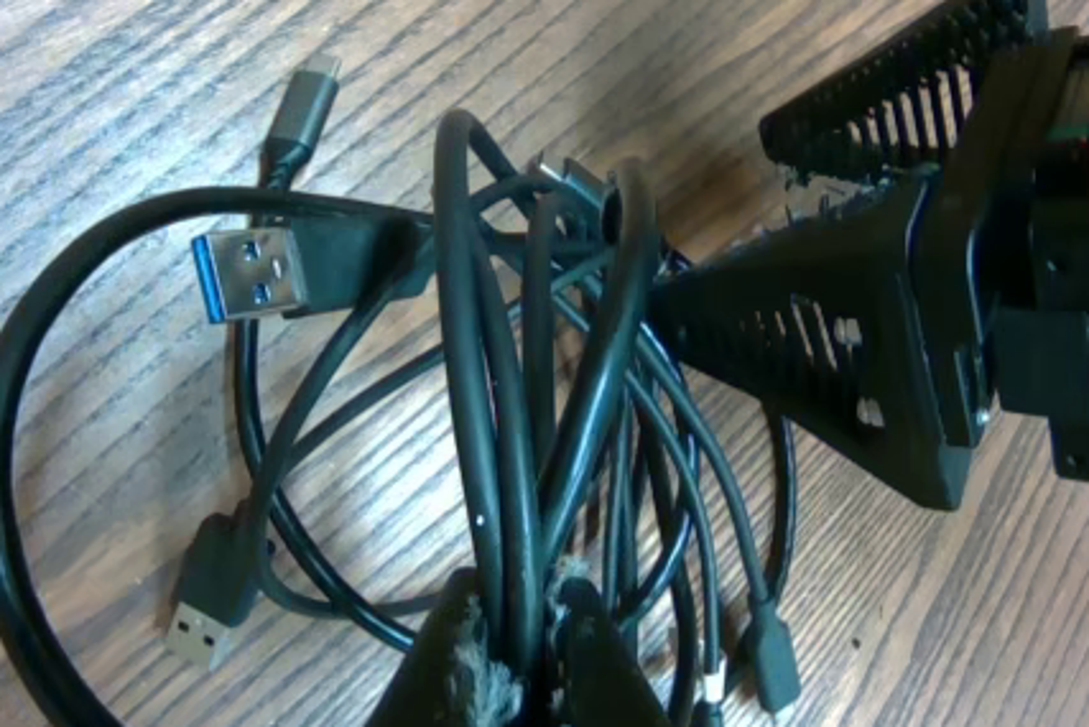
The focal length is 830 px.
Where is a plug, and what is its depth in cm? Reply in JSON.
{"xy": [215, 598], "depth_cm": 17.4}
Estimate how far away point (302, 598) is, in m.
0.183
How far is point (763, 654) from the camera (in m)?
0.225
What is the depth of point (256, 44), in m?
0.197
